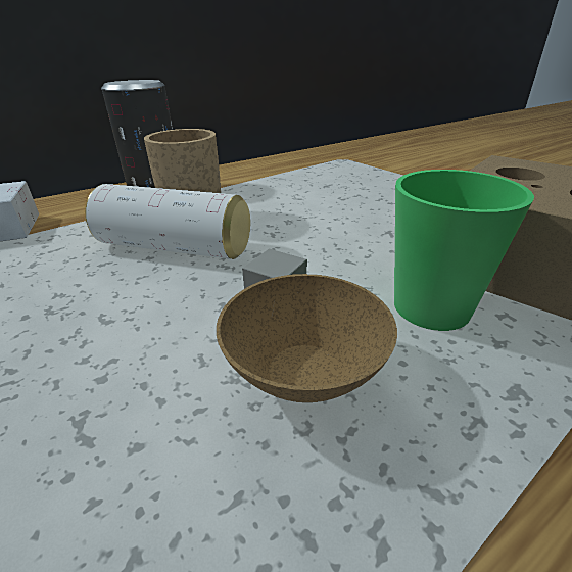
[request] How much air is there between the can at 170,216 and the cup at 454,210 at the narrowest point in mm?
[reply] 123
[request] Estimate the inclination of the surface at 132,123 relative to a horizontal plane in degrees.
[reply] 90
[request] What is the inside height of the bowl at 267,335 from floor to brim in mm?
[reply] 35
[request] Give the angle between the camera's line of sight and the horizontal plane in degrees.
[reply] 33
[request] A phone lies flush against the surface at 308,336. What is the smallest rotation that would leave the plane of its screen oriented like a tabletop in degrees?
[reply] 48
